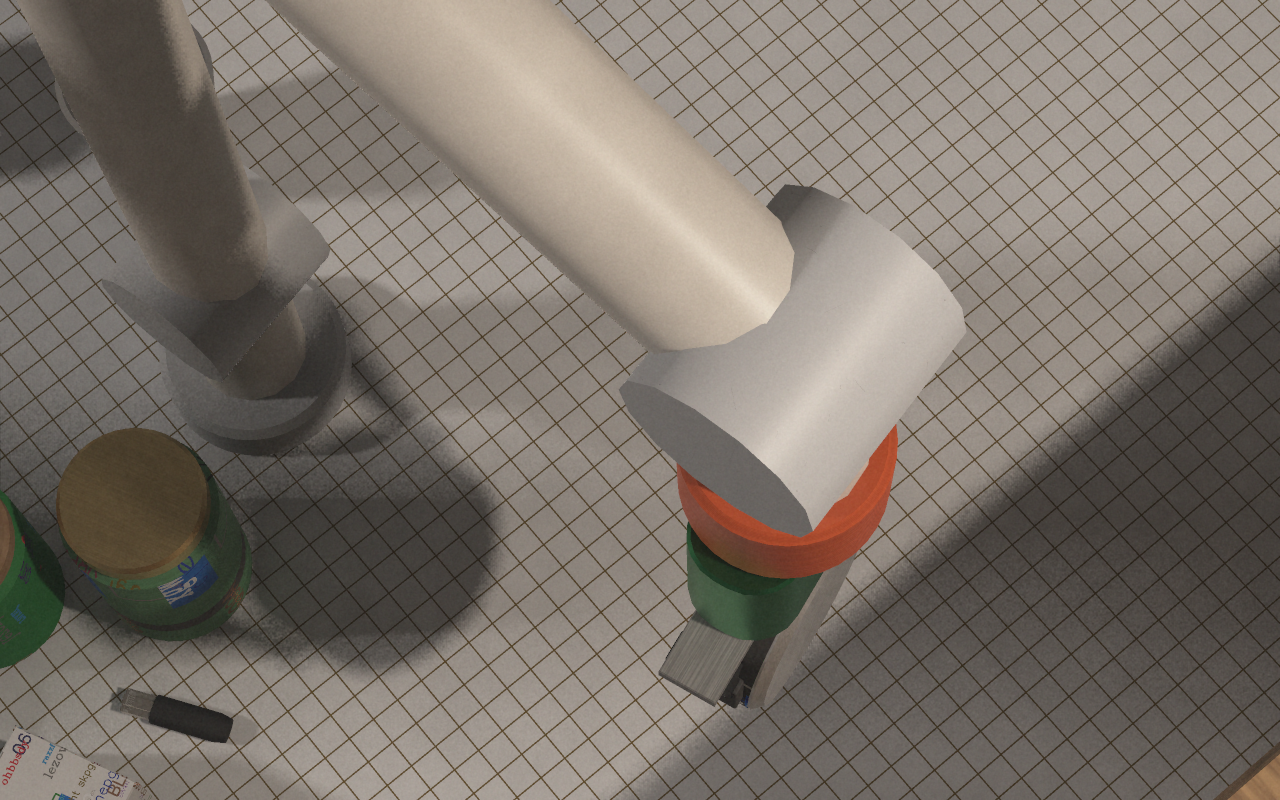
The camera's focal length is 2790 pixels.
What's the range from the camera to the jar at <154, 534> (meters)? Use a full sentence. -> From the lens, the jar at <154, 534> is about 1.24 m away.
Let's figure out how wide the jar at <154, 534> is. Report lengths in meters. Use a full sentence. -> Width-wise, the jar at <154, 534> comes in at 0.07 m.
